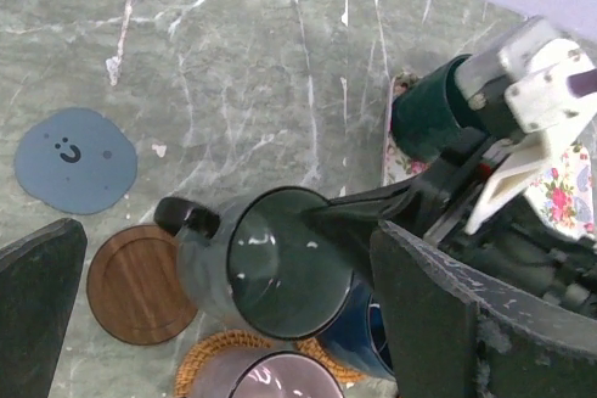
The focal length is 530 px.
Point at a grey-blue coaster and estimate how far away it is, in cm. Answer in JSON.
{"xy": [77, 153], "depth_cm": 40.8}
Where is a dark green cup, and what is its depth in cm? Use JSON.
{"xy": [431, 113], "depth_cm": 47.7}
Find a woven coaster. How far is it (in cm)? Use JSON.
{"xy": [209, 345], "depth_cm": 41.1}
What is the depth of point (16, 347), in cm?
10.7
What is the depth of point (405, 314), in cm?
11.7
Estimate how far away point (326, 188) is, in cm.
49.4
